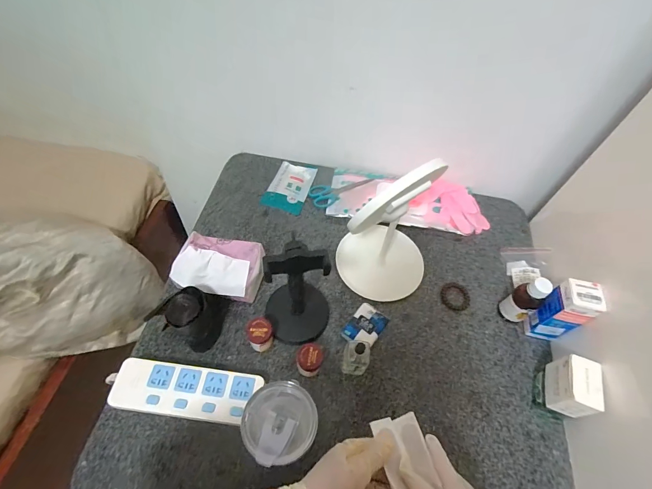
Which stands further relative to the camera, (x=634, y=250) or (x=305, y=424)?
(x=634, y=250)

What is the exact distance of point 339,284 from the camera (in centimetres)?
66.2

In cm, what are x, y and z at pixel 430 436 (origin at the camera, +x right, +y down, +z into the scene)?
(12.3, 22.6, 41.0)

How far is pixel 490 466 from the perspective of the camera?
0.512 metres

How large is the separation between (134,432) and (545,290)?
0.660 m

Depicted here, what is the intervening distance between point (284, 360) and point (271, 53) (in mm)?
723

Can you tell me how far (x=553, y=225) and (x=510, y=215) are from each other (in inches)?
3.85

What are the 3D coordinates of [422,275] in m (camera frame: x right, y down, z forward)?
(0.187, 0.060, 0.675)

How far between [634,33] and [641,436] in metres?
0.709

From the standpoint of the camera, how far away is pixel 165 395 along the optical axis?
20.24 inches

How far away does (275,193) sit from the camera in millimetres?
770

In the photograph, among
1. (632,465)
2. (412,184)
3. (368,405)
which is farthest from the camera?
(632,465)

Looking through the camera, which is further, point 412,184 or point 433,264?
point 433,264

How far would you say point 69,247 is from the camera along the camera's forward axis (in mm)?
805

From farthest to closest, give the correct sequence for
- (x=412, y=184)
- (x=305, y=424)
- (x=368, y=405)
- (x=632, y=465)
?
(x=632, y=465)
(x=368, y=405)
(x=412, y=184)
(x=305, y=424)

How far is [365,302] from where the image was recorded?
24.67 inches

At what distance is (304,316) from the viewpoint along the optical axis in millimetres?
625

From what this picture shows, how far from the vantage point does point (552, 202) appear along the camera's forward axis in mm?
705

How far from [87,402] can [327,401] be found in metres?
0.645

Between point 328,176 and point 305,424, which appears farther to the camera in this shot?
point 328,176

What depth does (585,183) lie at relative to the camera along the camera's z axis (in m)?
0.638

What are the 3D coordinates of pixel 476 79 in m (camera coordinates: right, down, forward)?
(0.323, -0.355, 0.746)

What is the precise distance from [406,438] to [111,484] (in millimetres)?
405
